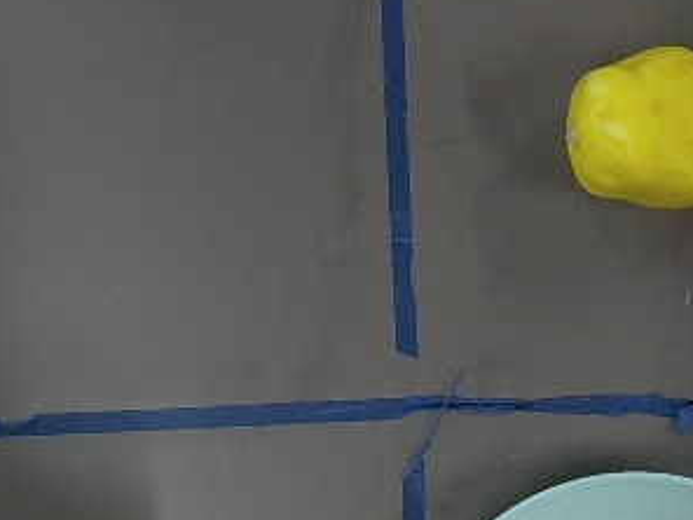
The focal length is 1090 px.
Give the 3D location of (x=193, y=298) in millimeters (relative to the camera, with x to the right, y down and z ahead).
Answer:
(-71, 18, 500)

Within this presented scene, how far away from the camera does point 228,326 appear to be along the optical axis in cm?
49.9

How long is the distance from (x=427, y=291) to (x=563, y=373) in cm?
7.3

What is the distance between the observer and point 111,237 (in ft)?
1.641

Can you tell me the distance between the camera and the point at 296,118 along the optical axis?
1.659 ft

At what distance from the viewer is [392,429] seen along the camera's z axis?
49.9cm

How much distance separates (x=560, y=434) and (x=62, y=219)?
25.0cm

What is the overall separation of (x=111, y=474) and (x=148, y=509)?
0.024 m

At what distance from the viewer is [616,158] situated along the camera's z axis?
0.460 metres

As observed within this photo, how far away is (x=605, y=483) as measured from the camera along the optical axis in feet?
1.586

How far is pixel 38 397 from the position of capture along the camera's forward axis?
49.5 cm

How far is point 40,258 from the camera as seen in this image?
0.499 meters

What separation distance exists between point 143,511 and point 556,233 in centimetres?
22.9

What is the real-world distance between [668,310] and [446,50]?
156 mm

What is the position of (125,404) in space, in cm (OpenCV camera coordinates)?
(-10.2, 6.6, 49.6)

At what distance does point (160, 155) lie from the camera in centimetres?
50.3

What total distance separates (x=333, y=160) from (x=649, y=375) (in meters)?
0.175

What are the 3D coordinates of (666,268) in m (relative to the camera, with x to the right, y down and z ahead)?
(0.145, 0.004, 0.506)
